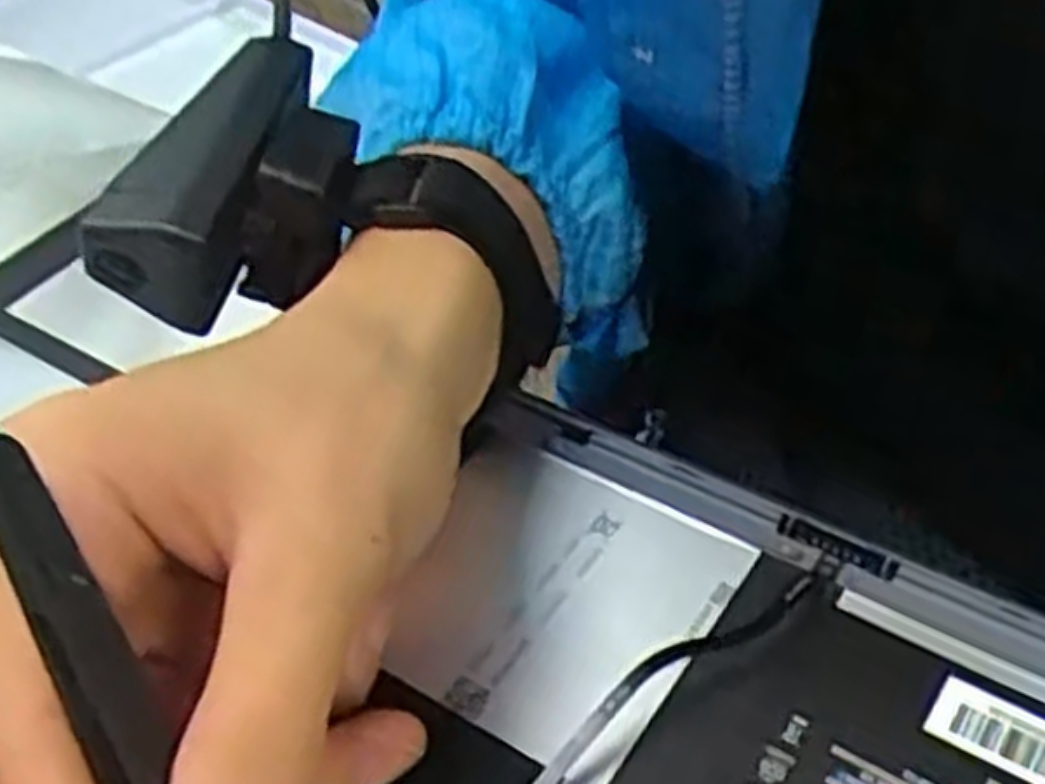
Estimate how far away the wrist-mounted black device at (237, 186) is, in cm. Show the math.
Edges: (86, 273), (311, 49)
Actual size ≈ 7.3 cm
Size in the image = √((311 - 86)² + (273 - 49)²) = 317 px
Focal length ≈ 1270 px
Depth = focal length · actual size / size in the image = 1270 · 7.3 / 317 = 29.2 cm
